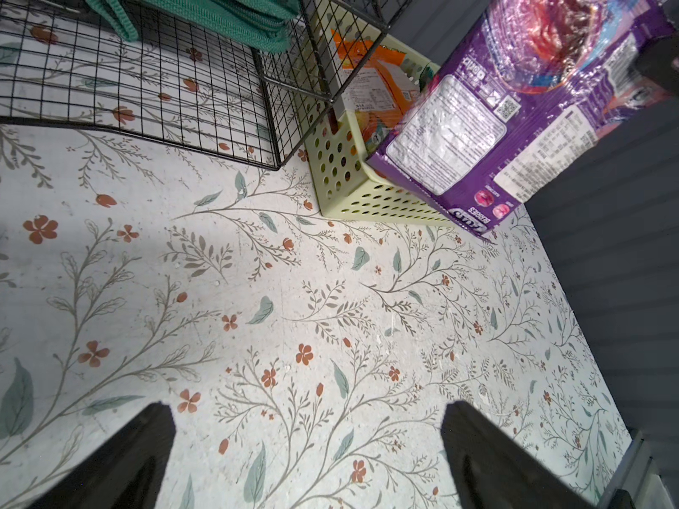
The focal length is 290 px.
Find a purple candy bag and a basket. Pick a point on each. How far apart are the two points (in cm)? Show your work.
Purple candy bag: at (537, 83), depth ≈ 19.1 cm
Basket: at (356, 195), depth ≈ 26.4 cm
Offset across the image ≈ 12.2 cm
Depth offset = 26.4 - 19.1 = 7.3 cm
Total distance = √(offset across the image² + depth offset²) = √(12.2² + 7.3²) = 14.2 cm
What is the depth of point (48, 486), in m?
0.142
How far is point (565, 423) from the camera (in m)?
0.418
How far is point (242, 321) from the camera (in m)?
0.221
